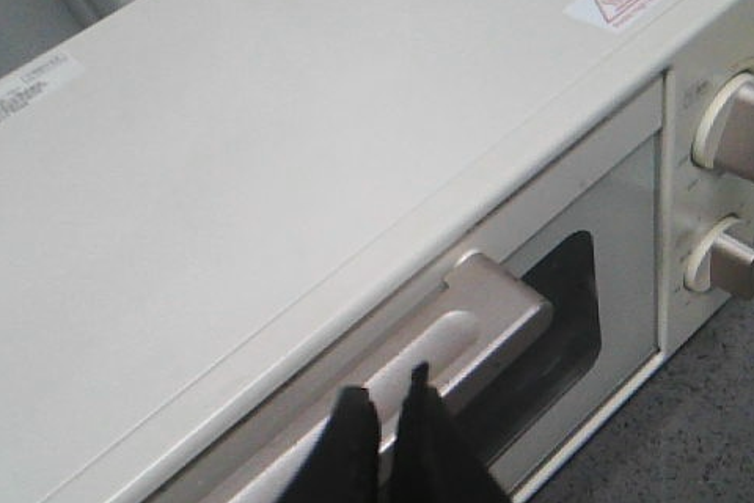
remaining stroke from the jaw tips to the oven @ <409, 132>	121 mm.
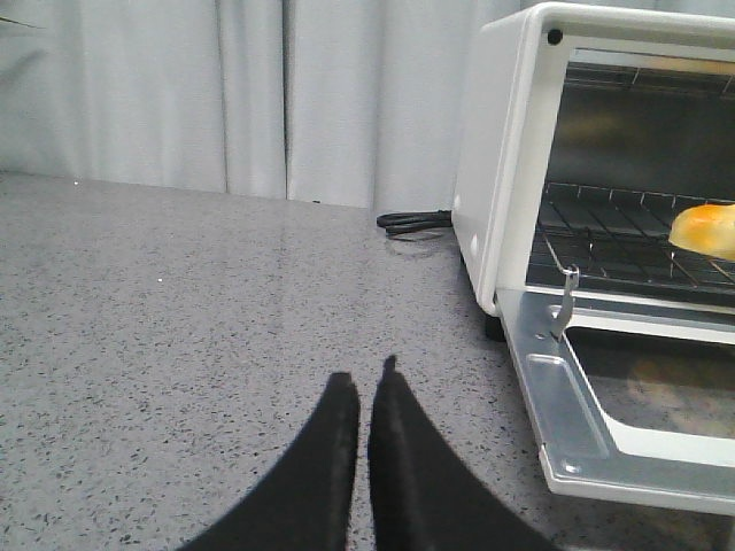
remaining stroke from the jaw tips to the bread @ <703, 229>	203 mm.
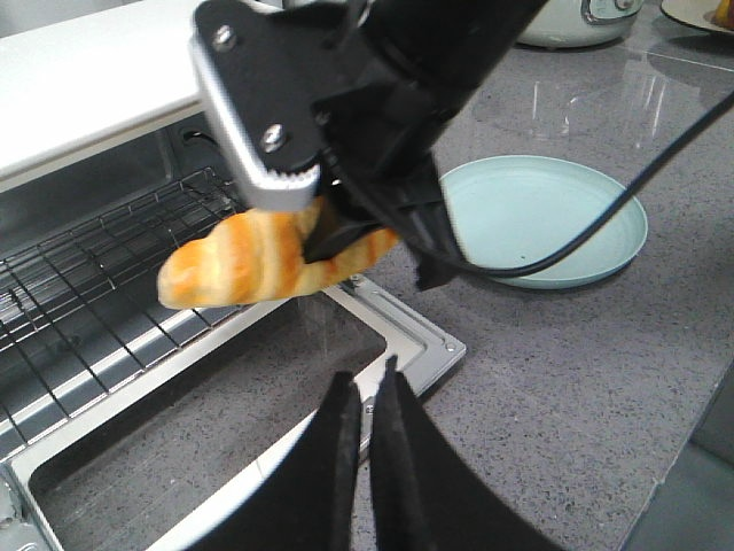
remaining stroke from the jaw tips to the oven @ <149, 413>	238 mm.
